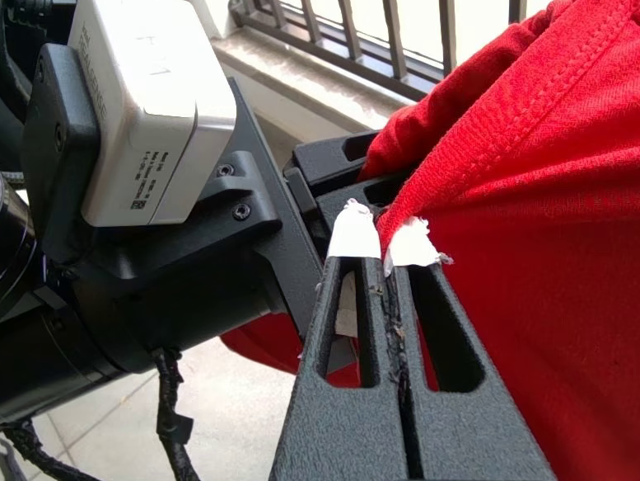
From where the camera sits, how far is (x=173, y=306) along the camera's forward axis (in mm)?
183

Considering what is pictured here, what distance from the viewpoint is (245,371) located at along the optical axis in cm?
110.6

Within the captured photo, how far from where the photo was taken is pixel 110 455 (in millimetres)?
1066

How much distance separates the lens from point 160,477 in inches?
39.86

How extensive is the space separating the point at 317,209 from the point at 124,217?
0.071 meters

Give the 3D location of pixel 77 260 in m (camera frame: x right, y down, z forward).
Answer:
(-0.073, 0.006, 0.161)

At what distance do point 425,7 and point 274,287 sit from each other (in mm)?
876

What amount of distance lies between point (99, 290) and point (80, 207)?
37 millimetres

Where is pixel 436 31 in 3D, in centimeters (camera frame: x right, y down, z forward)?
(20.8, -37.2, 94.8)

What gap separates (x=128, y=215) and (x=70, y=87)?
3.5cm

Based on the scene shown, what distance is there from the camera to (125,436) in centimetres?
108.3

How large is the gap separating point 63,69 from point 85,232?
46 mm

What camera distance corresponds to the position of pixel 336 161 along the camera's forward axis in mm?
204

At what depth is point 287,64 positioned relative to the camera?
126.5 centimetres

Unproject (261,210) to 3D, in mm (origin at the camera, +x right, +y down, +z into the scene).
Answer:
(-19, -10, 173)

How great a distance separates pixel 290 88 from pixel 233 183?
1094 millimetres

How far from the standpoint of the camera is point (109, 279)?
167 mm

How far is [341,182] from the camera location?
20.5 cm
